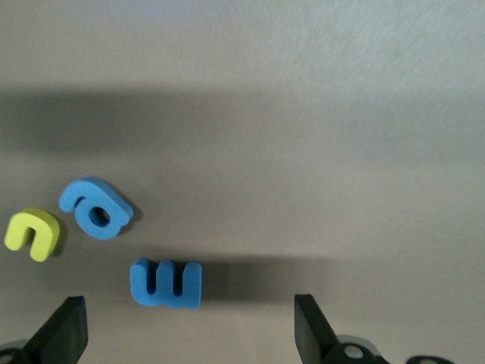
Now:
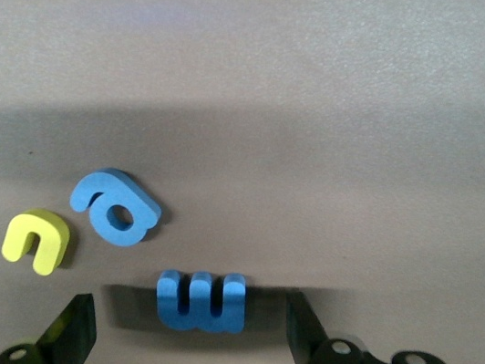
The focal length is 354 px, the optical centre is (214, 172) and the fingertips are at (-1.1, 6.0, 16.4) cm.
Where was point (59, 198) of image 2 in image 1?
[51, 195]
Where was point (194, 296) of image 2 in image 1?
[160, 279]
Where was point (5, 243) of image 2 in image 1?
[7, 235]
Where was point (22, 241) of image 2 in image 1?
[21, 234]
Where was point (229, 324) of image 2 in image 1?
[188, 302]
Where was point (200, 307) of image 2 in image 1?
[165, 288]
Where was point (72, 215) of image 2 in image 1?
[61, 214]
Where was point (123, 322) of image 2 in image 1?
[104, 298]
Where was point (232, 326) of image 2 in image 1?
[191, 303]
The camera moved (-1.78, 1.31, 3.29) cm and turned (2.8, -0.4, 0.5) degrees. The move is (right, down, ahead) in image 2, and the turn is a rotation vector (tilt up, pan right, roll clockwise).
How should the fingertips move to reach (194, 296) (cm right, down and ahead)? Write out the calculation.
Match in image 1: (160, 279)
Lens distortion: small
Corrected for the turn = (160, 279) rotated by (-2.8, 0.4, -0.5) degrees = (163, 299)
Parallax in x = 163 - 194 = -31 px
Pixels from centre = 163 - 214 = -51 px
Depth = (focal length × move right - pixels from centre × move ahead) / parallax = (354 × (-1.78) - (-51) × 3.29) / (-31) = (-630.12 - (-167.79)) / (-31) = -462.33 / (-31) = 14.9 cm
Right of the camera = (x - centre x) × depth / focal length = (194 - 214) × 14.9 / 354 = -0.8 cm
Down from the camera = (y - centre y) × depth / focal length = (296 - 172) × 14.9 / 354 = 5.2 cm
Offset = (right, down, depth) - fingertips = (-0.8, 5.2, 14.9) - (-1.1, 6.0, 16.4) = (0.3, -0.8, -1.5) cm
Between the fingers? yes
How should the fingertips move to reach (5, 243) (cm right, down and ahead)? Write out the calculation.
Match in image 1: (7, 235)
Lens distortion: small, but the point shifts too little to triangulate reliably
Estimated depth ≈ 14.5 cm
Right of the camera = (x - centre x) × depth / focal length = (5 - 214) × 14.5 / 354 = -8.6 cm
Down from the camera = (y - centre y) × depth / focal length = (243 - 172) × 14.5 / 354 = 2.9 cm
Offset = (right, down, depth) - fingertips = (-8.6, 2.9, 14.5) - (-1.1, 6.0, 16.4) = (-7.5, -3.1, -1.9) cm
Between the fingers? no
